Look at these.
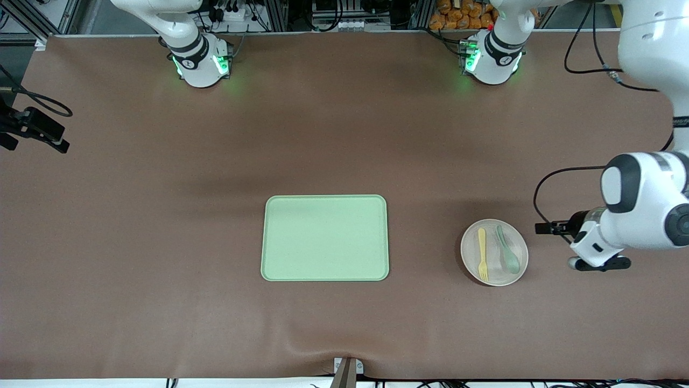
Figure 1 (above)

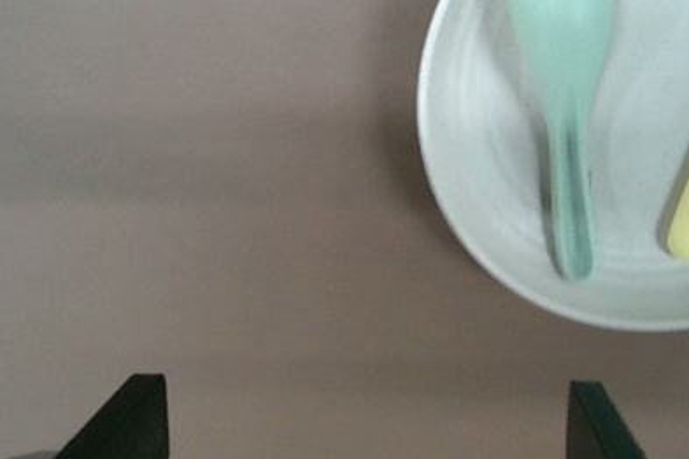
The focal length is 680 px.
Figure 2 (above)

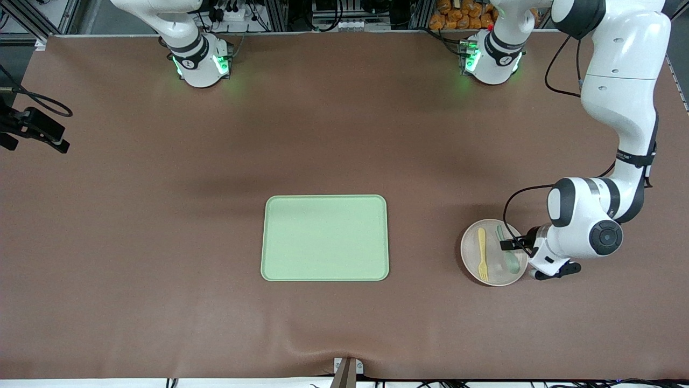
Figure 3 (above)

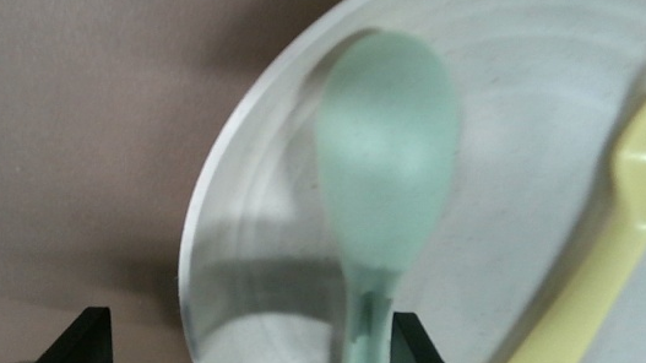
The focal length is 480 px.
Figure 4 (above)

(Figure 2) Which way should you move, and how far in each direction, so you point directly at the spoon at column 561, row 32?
Right by 6.4 cm, up by 10.1 cm.

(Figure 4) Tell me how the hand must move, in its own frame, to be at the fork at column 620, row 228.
Right by 11.5 cm, up by 4.2 cm, back by 1.5 cm.

